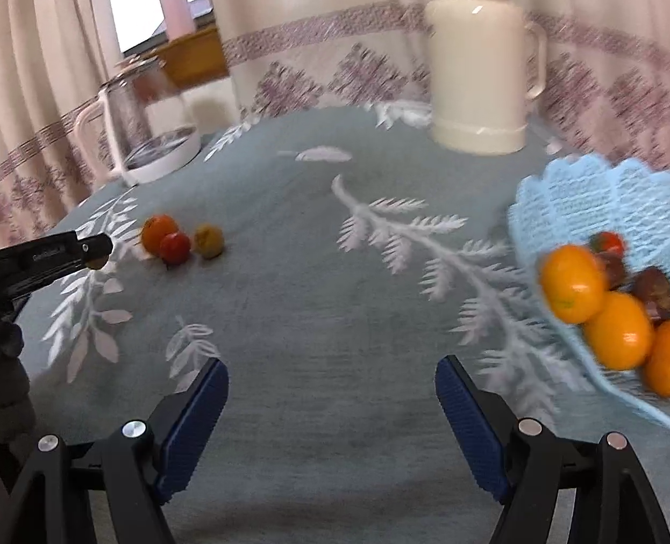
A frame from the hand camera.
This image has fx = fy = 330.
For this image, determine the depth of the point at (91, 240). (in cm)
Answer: ~19.6 cm
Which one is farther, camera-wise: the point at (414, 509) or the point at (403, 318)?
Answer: the point at (403, 318)
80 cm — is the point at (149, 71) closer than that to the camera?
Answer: yes
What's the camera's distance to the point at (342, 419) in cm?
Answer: ~14.4 cm
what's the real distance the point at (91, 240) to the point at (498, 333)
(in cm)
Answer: ~27.7 cm
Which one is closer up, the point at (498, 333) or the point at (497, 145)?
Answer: the point at (498, 333)
